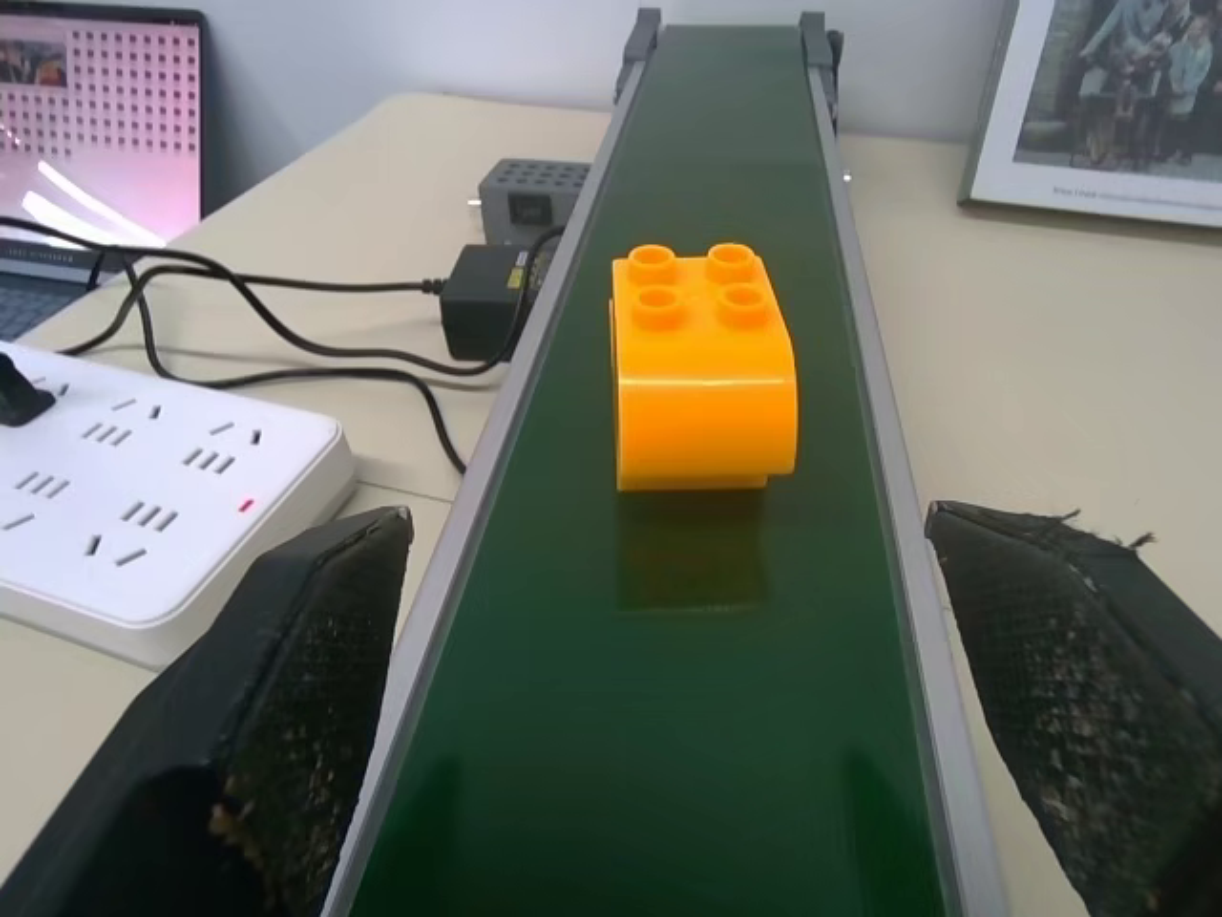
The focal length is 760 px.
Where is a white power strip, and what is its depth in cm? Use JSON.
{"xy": [136, 480], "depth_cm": 24.6}
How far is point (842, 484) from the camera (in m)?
0.156
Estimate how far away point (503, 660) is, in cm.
12.7
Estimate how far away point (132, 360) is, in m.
0.340
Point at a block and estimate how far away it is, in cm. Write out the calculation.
Location: (701, 369)
Edge pixels: (615, 369), (794, 363)
Span in pixels = sqrt((794 - 615)^2 + (369 - 363)^2) = 179 px
Actual span ≈ 3.2 cm
Depth = focal length * actual span / span in pixels = 760 * 3.2 / 179 = 13.6 cm
